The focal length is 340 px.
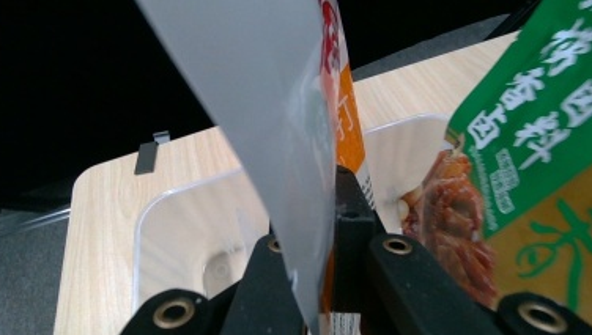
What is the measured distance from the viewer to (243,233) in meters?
0.293

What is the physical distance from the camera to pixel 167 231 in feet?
0.813

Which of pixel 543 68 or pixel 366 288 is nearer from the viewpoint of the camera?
pixel 366 288

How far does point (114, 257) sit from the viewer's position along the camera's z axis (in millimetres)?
319

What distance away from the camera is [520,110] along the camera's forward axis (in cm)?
18.5

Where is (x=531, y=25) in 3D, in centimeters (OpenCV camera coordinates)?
(13.2, -8.0, 19.4)

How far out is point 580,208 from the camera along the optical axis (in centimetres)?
13.7

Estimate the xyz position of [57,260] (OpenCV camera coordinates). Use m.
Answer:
(-0.761, 0.297, 1.064)

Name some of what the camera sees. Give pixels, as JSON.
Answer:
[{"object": "clear bin", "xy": [188, 235]}]

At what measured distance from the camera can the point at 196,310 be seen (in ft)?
0.187

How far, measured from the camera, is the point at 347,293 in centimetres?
7.9

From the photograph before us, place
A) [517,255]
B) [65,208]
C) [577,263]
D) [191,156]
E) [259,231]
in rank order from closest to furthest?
[577,263] < [517,255] < [259,231] < [191,156] < [65,208]

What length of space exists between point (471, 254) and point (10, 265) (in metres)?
1.373

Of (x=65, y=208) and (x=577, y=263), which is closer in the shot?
(x=577, y=263)

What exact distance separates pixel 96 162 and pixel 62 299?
821 millimetres

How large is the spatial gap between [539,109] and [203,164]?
0.301 meters

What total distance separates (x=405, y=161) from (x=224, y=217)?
15.6cm

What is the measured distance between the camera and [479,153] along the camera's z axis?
20.7cm
